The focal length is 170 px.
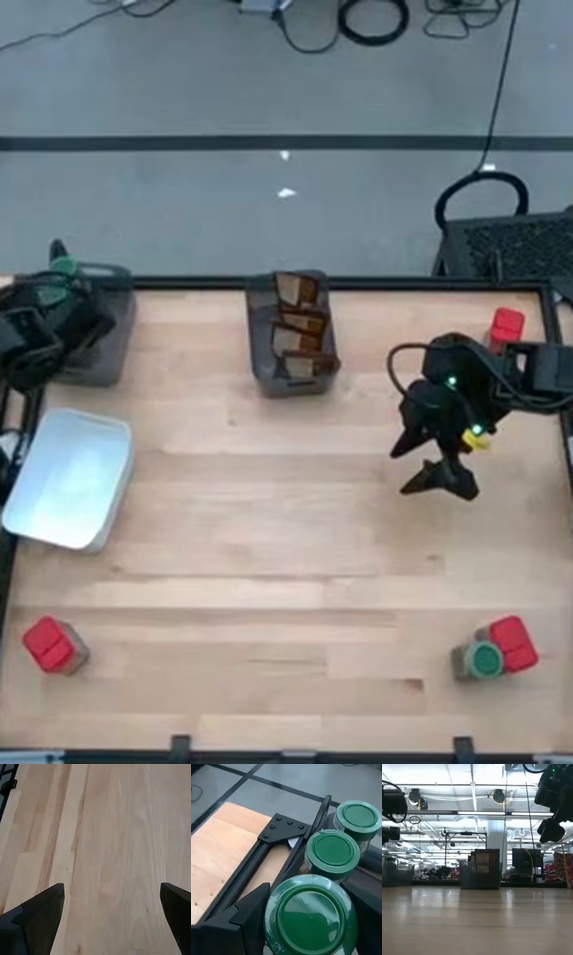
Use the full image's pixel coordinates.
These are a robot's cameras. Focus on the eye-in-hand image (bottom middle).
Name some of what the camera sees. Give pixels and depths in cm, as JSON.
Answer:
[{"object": "green-lidded jar", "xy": [309, 918], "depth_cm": 7.9}]

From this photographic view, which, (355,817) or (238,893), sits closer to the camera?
(355,817)

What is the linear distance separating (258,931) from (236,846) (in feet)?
0.709

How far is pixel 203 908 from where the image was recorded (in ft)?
0.736

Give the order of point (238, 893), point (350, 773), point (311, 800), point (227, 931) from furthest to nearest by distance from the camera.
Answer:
point (350, 773)
point (311, 800)
point (238, 893)
point (227, 931)

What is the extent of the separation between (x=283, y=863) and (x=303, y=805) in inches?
54.87

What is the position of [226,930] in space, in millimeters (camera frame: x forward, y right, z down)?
(47, -16, 20)

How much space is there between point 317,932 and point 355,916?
0.019m

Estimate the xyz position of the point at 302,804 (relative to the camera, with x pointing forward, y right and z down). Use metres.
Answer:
(1.562, 0.142, -0.497)

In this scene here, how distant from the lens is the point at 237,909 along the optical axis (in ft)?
0.222

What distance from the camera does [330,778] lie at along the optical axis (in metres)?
1.771

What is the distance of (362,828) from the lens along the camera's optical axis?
0.513 feet

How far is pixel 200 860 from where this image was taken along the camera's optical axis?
0.264 meters

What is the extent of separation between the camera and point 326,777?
1782mm

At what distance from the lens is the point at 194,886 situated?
24.1cm

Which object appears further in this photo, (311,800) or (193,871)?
(311,800)

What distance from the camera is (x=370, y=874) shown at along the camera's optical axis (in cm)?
25.0

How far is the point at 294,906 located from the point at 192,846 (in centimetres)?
25.3
